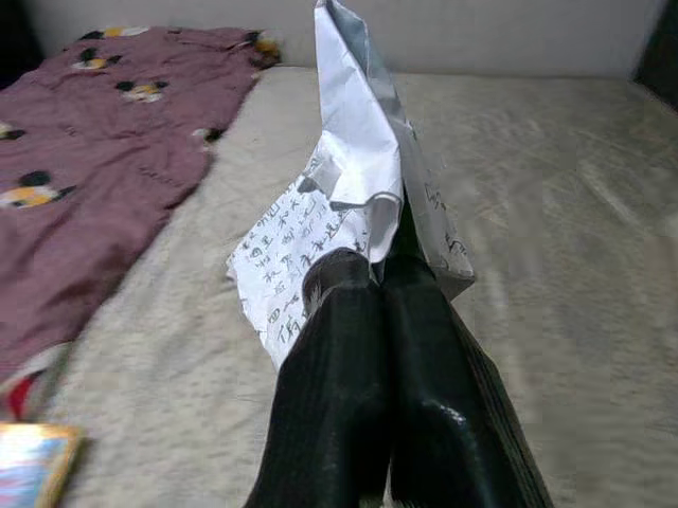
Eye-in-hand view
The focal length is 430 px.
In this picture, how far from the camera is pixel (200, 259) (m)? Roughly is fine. About 0.65 metres
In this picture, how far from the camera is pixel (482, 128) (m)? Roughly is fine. About 1.01 metres
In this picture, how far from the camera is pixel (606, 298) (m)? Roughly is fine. About 0.61 metres
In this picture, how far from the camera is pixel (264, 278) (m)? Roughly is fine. About 0.15 metres
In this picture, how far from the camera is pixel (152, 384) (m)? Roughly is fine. About 0.49 metres
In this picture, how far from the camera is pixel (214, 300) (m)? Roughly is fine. About 0.59 metres
